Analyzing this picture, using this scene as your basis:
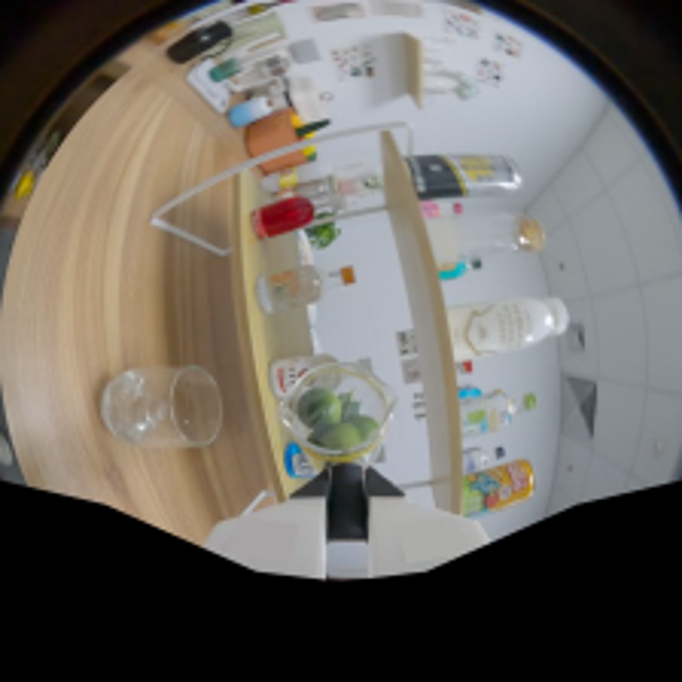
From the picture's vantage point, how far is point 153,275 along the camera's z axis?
283 mm

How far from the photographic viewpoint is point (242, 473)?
1.318 ft

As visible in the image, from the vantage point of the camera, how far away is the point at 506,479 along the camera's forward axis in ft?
0.691

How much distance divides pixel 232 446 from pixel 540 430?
98.25 inches

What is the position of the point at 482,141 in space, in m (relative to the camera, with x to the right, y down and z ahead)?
(0.776, -1.107, 0.962)

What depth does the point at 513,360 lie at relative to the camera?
185.1 cm

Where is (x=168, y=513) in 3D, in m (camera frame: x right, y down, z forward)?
(-0.211, 0.209, 0.220)

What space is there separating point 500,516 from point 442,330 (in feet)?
9.283

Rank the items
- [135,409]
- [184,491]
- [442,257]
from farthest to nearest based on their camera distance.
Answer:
[184,491] → [442,257] → [135,409]

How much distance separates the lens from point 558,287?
1609 mm

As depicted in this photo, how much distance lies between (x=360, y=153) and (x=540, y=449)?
8.917 ft

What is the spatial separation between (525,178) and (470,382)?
5.453ft

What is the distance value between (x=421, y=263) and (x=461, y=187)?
0.377ft

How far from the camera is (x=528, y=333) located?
203 mm

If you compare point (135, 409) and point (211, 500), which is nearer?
point (135, 409)

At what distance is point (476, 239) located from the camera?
21.6 centimetres

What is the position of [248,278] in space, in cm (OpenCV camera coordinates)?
(-8.9, -6.2, 24.0)

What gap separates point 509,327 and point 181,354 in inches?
15.64

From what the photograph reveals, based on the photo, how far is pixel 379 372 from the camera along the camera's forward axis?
2.039 meters

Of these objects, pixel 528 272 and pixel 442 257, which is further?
pixel 528 272

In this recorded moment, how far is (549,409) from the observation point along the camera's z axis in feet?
5.820

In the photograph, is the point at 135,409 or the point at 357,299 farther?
the point at 357,299

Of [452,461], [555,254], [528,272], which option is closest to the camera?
[452,461]
